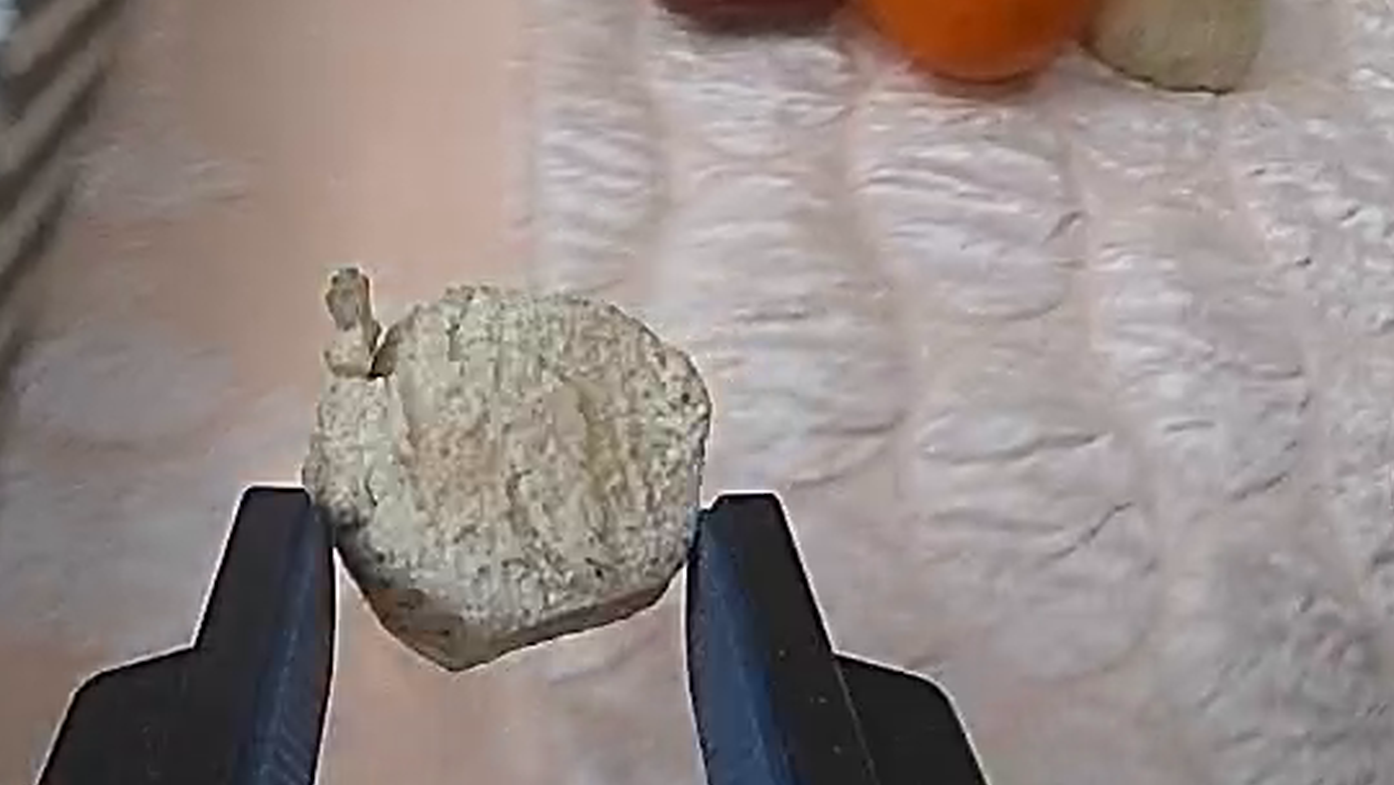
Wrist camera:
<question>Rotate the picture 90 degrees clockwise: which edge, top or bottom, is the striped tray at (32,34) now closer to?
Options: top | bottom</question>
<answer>top</answer>
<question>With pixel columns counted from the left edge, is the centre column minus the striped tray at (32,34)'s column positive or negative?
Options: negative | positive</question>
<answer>positive</answer>
